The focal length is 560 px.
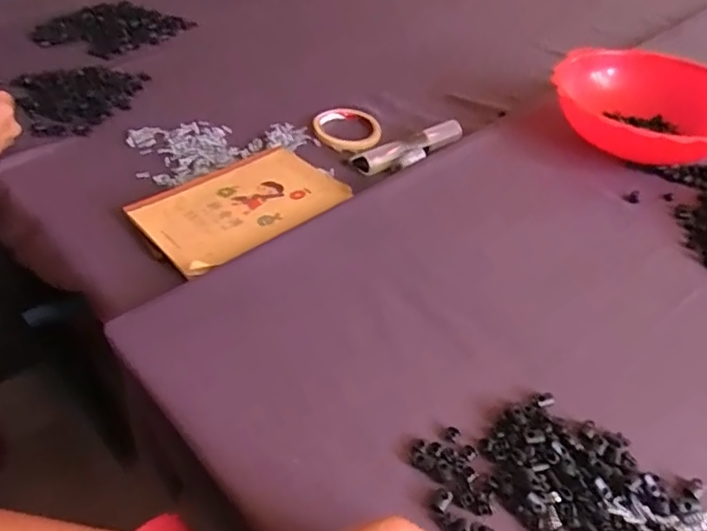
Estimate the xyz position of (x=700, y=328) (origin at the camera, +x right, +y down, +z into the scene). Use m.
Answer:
(0.328, 0.060, 0.511)

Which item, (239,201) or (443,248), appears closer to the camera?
(443,248)

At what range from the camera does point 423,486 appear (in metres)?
0.38

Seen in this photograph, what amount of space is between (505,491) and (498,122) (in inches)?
21.67

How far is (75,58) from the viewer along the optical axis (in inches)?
37.73

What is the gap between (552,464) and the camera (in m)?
0.39

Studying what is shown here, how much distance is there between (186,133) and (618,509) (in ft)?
2.16

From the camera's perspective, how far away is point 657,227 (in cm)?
61.5

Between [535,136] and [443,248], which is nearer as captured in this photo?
[443,248]

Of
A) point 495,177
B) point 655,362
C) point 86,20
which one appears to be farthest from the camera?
point 86,20

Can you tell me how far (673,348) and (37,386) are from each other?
0.82m

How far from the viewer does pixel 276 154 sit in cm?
71.8

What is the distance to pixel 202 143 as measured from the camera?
74.8cm

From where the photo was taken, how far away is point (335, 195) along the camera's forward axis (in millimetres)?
642

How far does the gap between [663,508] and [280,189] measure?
0.48 m

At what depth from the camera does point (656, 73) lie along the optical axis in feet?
2.50

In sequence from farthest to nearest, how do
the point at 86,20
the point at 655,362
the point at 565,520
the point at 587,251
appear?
the point at 86,20, the point at 587,251, the point at 655,362, the point at 565,520

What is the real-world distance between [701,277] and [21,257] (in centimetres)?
74.5

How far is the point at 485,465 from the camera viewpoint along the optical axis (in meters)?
0.40

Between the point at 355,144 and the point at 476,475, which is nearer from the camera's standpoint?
the point at 476,475

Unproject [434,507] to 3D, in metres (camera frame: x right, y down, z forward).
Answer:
(0.055, 0.164, 0.372)

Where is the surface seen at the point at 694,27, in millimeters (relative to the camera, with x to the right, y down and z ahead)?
(691, -482, 1109)

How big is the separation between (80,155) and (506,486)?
0.64 metres
